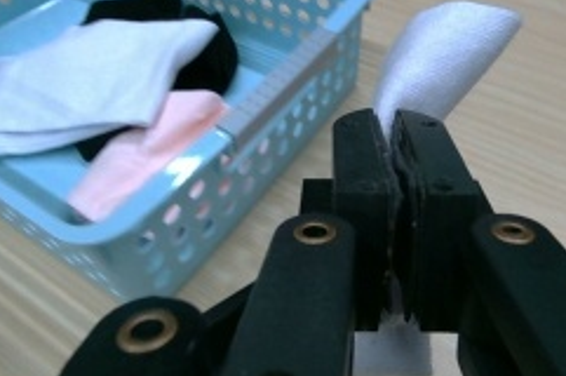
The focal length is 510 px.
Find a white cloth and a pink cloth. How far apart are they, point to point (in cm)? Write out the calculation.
White cloth: pixel (83, 88), depth ≈ 29.6 cm
Pink cloth: pixel (142, 149), depth ≈ 27.7 cm
Gap across the image ≈ 5.4 cm
Depth gap = 29.6 - 27.7 = 1.9 cm
Total distance = sqrt(gap across the image^2 + depth gap^2) = sqrt(5.4^2 + 1.9^2) = 5.7 cm
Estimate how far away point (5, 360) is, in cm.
22.0
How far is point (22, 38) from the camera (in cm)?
38.1
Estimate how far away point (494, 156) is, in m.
0.30
